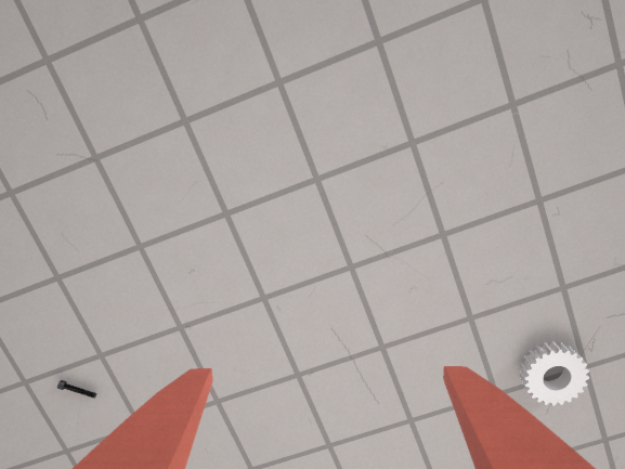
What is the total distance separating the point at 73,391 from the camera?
0.894ft

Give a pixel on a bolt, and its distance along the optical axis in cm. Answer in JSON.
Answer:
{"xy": [76, 389], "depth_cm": 26.8}

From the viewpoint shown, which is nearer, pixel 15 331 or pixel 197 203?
pixel 197 203

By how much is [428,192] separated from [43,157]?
0.600ft

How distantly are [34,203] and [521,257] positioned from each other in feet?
0.782

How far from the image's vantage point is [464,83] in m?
0.223

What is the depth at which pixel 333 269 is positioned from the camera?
0.817 ft

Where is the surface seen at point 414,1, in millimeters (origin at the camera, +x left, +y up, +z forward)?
(-43, 99, 214)

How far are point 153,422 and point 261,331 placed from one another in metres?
0.146

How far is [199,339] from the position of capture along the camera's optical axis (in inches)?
10.30

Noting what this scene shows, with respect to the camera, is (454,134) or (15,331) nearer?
(454,134)

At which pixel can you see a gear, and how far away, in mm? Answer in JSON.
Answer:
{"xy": [560, 385], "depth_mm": 258}

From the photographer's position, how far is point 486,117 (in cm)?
22.7

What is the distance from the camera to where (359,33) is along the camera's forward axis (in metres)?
0.218

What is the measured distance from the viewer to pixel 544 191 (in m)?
0.236

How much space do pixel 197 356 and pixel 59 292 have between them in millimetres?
78

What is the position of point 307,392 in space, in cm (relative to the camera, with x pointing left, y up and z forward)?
(0.3, -8.5, 26.9)

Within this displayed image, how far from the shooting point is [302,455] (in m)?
0.280
